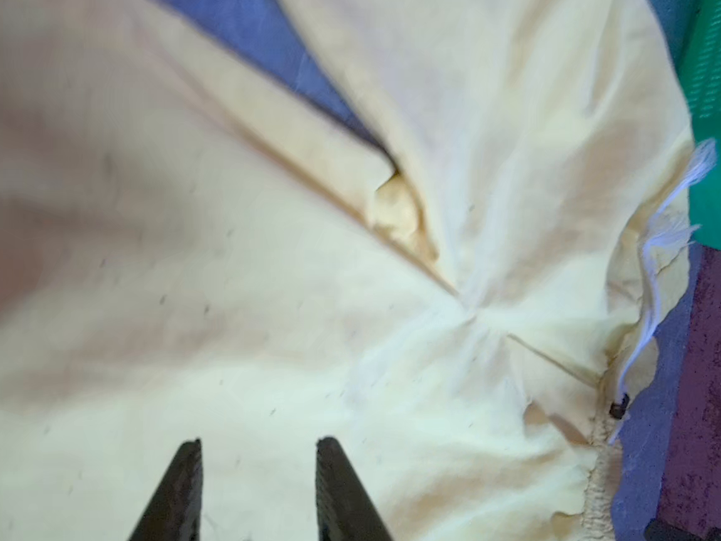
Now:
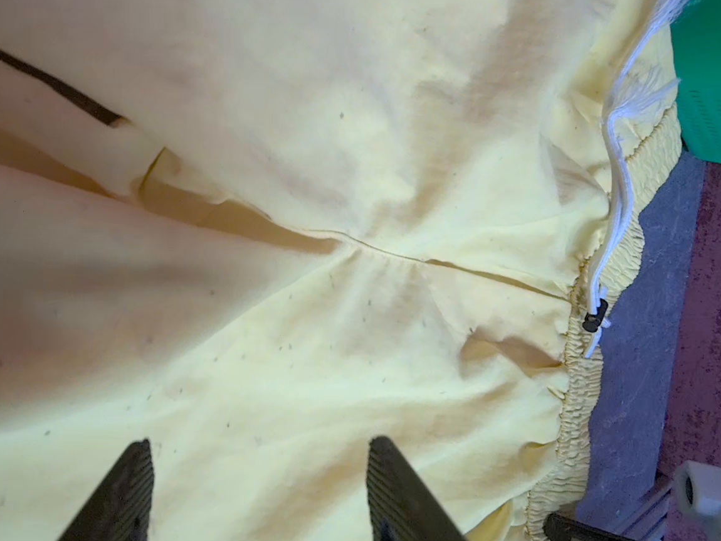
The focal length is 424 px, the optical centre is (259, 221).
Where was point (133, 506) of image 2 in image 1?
on the gripper
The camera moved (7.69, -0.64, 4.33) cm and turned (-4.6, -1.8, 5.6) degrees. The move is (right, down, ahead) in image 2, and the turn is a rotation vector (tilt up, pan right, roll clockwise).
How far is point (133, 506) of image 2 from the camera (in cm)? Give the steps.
In image 1: it moves with the camera, so can't triangulate
Depth ~ 8.1 cm
